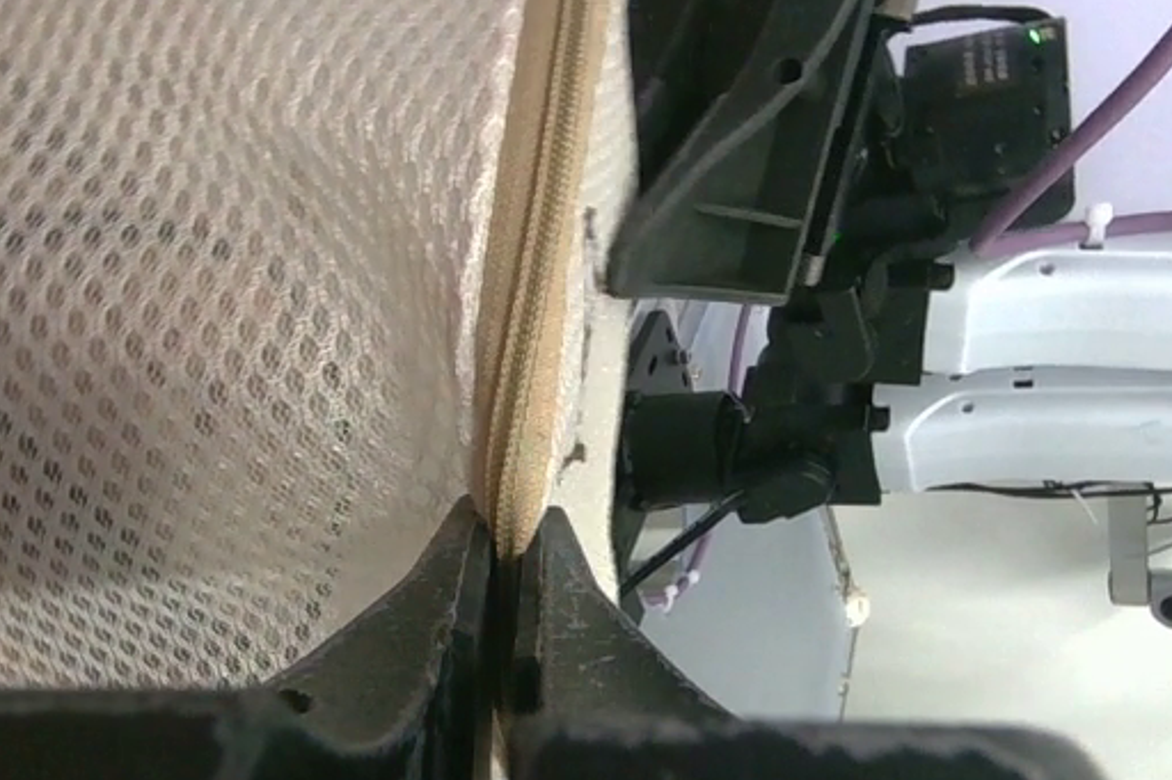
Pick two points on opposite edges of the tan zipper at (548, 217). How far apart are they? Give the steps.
True size ~ 1.1 cm
Opposite edges: (495, 210), (578, 222)
Size in pixels = sqrt((578 - 495)**2 + (222 - 210)**2) = 84 px
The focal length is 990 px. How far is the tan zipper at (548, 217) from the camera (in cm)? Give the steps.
Depth = focal length * true size / size in pixels = 990 * 1.1 / 84 = 13.0 cm
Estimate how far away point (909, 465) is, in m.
0.458
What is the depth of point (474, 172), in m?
0.127
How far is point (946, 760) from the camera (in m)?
0.033
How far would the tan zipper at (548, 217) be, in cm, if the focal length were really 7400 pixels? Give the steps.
Depth = focal length * true size / size in pixels = 7400 * 1.1 / 84 = 96.9 cm
